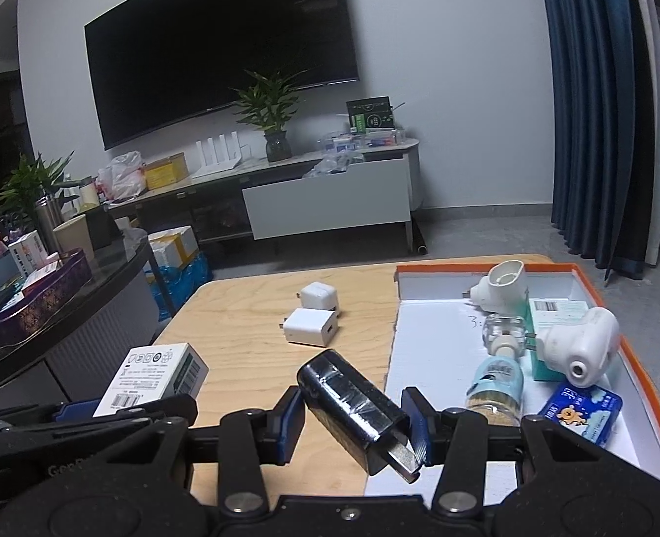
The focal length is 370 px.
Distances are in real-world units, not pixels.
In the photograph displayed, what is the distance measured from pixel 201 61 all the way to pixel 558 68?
157.9 centimetres

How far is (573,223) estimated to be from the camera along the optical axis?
4.097ft

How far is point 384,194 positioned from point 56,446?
126.1 centimetres

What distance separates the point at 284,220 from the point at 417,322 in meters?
1.02

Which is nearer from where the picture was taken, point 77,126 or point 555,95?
point 555,95

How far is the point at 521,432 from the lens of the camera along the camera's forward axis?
3.01 inches

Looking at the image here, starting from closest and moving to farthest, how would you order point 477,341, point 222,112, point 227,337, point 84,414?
point 84,414 → point 477,341 → point 227,337 → point 222,112

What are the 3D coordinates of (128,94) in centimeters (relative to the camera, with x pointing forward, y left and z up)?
(155.7, 104.8, 93.0)

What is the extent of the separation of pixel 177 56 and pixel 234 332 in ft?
5.29

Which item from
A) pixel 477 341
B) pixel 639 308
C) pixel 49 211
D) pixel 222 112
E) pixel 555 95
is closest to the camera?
pixel 477 341

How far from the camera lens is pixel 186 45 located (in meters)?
1.43

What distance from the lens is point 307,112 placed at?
1611mm

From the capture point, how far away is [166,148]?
172.6 cm

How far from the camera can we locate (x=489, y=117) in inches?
58.87

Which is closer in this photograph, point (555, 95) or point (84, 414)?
point (84, 414)

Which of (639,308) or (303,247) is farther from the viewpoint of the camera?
(303,247)

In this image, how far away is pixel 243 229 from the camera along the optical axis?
1.56 metres

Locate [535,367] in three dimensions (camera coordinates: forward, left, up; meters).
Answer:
(0.288, -0.186, -0.086)

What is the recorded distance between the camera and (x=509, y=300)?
354mm

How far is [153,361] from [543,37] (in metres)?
1.87

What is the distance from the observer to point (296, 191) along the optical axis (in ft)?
4.28

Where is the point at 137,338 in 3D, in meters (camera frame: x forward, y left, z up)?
(0.725, 0.428, -0.143)

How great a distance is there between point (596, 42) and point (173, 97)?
71.59 inches
